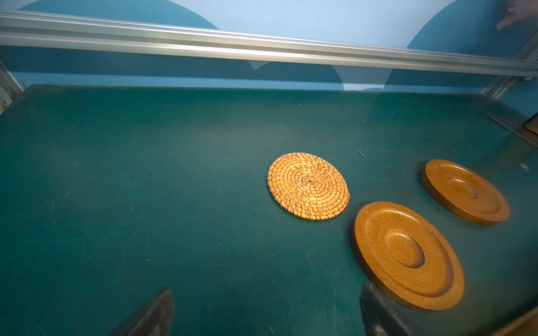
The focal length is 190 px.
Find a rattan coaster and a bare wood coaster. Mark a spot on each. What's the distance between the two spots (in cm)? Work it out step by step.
Rattan coaster: at (307, 183), depth ≈ 23.0 cm
Bare wood coaster: at (406, 257), depth ≈ 18.4 cm
Difference across the image ≈ 10.9 cm
Depth difference = 23.0 − 18.4 = 4.6 cm
Total distance = √(difference across the image² + depth difference²) = √(10.9² + 4.6²) = 11.8 cm
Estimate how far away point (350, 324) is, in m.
0.147
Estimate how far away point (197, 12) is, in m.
0.303
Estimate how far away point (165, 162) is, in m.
0.227
